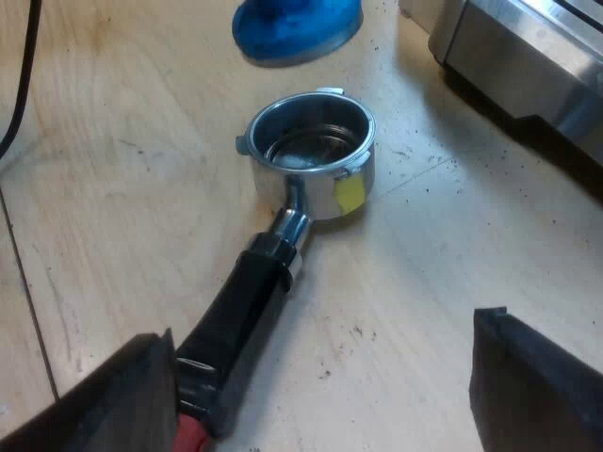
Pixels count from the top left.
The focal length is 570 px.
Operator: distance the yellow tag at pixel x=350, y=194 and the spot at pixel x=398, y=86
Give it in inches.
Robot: About 4.3 in, straight-line.
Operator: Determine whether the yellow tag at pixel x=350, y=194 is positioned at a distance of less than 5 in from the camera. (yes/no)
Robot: no
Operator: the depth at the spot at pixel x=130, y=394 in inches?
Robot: The camera is 3.5 in from the spot at pixel x=130, y=394.
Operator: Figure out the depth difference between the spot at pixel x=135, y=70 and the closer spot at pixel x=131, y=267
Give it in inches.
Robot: The gap is 3.4 in.
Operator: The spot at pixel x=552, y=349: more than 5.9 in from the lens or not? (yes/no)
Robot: no
